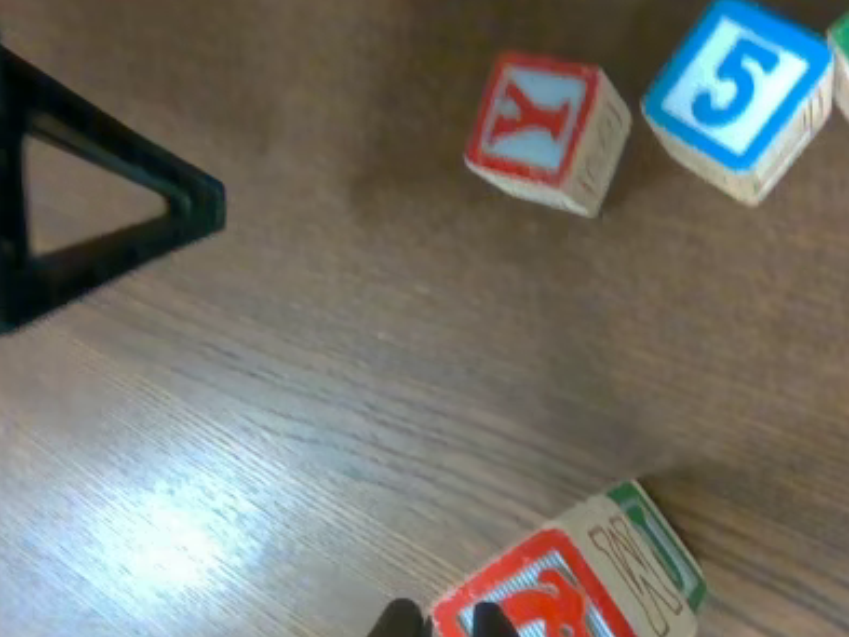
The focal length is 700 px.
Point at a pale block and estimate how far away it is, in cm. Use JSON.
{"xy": [549, 134], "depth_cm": 17.5}
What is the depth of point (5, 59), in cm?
15.4
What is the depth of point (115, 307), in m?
0.297
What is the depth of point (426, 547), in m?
0.225
